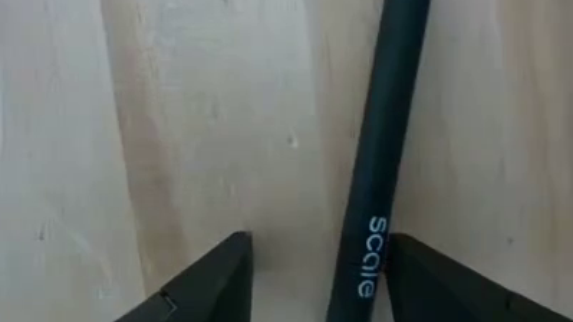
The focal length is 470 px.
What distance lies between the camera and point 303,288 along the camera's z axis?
0.366 ft

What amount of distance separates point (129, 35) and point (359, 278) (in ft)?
0.25

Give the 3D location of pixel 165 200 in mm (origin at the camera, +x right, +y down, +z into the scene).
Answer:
(-28, 9, 109)

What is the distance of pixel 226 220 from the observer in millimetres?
110

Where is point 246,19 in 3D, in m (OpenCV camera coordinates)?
(-0.009, -0.032, 0.107)

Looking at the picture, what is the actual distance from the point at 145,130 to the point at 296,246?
45 mm

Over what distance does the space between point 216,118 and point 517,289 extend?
0.08 meters

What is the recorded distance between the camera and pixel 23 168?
0.11m

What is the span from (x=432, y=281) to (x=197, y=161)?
0.190 feet

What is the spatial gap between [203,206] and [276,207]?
0.057ft

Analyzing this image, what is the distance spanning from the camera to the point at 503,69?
4.38 inches

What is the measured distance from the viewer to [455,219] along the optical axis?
0.11 meters

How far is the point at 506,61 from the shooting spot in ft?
0.36

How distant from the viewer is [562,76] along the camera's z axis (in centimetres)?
11.2

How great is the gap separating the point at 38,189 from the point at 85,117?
20mm

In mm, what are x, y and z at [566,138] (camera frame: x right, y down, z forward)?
(68, -5, 113)

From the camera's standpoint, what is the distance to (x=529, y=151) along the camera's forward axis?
11.3cm

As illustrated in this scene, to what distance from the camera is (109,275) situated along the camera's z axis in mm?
109
